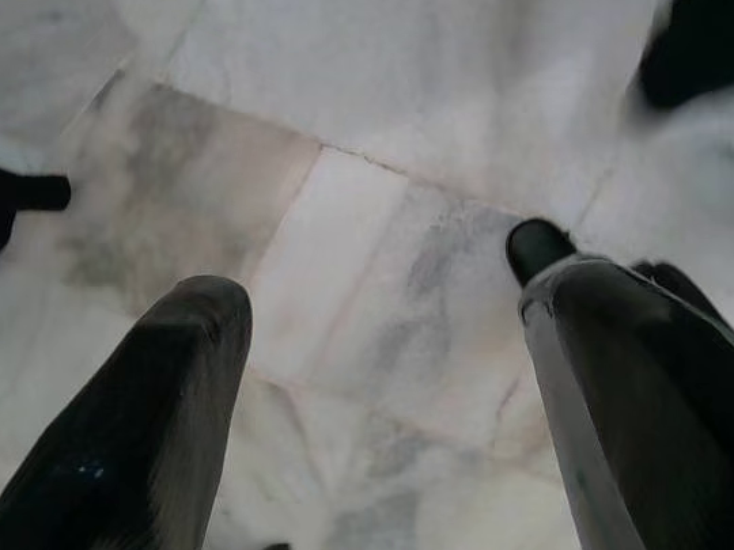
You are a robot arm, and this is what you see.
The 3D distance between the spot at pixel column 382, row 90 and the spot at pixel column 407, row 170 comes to 3.7 inches.
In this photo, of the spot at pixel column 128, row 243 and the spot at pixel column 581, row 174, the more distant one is the spot at pixel column 128, row 243.
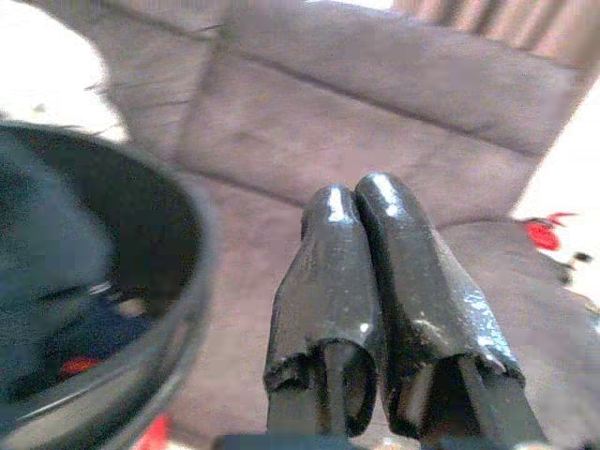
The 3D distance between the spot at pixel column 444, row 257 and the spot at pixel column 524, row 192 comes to 37.8 inches.
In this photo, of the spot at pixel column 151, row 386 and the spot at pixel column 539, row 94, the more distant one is the spot at pixel column 539, row 94.
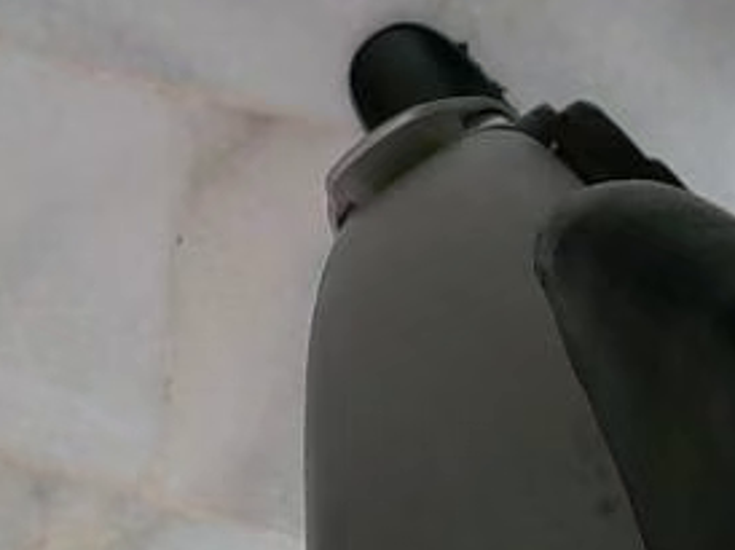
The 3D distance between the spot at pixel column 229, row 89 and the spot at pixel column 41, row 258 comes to 6.0 inches.
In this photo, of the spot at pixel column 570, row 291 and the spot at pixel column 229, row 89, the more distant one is the spot at pixel column 229, row 89.
